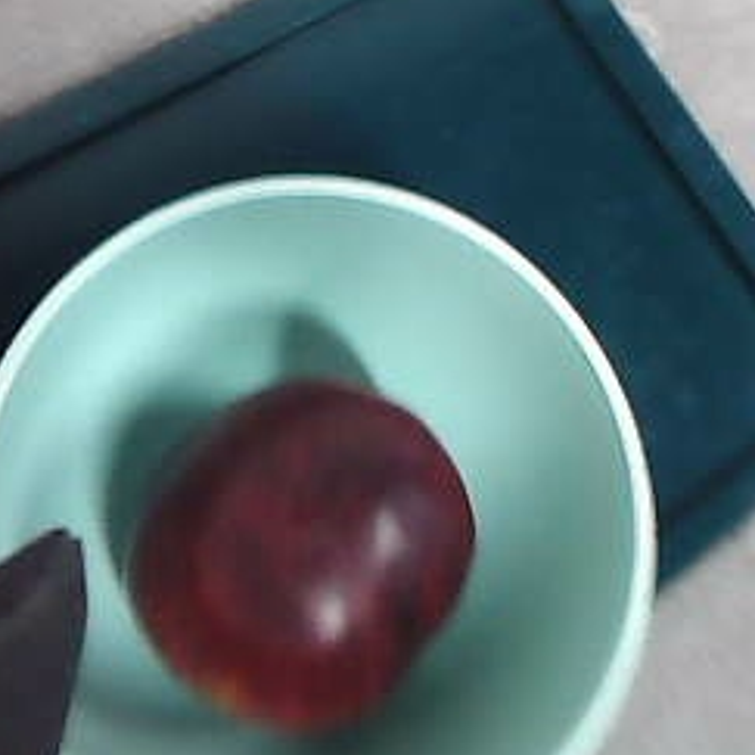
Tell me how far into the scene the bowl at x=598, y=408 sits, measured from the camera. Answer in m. 0.273 m, roughly.
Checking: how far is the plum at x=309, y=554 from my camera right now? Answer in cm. Somewhere near 24.3 cm.
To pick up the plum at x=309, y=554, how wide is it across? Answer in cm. About 5.4 cm.
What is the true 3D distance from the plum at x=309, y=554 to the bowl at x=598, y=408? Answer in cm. They're about 6.4 cm apart.
